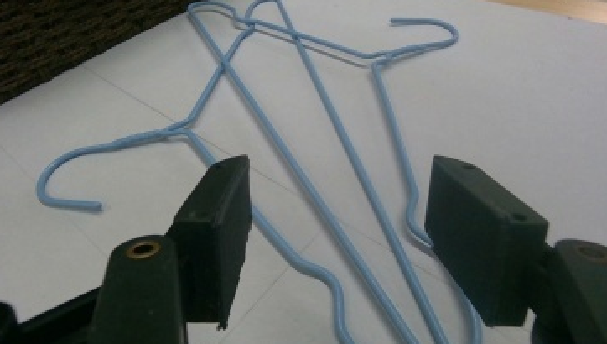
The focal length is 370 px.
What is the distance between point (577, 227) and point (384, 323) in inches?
4.40

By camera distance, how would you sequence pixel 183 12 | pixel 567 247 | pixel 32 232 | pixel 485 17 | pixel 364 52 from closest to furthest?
pixel 567 247 < pixel 32 232 < pixel 364 52 < pixel 485 17 < pixel 183 12

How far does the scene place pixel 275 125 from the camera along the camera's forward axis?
255 mm

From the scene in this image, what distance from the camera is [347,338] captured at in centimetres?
15.6

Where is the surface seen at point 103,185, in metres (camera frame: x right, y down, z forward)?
(-0.126, 0.008, 0.230)

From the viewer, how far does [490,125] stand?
0.778ft

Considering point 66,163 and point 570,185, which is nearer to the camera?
point 570,185

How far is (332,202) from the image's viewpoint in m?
0.21

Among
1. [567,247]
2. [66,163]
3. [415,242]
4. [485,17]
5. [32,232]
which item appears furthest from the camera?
[485,17]

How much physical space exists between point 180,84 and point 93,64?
0.10m

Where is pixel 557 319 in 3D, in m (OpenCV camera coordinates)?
(0.045, 0.026, 0.064)

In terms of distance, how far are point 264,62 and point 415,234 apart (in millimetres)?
198

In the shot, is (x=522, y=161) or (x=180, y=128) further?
(x=180, y=128)

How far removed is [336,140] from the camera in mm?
240

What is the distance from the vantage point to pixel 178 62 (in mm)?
322

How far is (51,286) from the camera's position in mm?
186

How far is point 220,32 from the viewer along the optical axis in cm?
35.4

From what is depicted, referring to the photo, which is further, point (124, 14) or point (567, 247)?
point (124, 14)

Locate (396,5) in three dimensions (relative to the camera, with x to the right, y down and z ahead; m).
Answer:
(0.094, -0.167, 0.362)

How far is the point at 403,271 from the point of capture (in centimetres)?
17.5

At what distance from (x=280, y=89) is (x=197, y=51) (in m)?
0.10

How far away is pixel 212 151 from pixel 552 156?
211 mm

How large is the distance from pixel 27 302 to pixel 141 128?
130mm
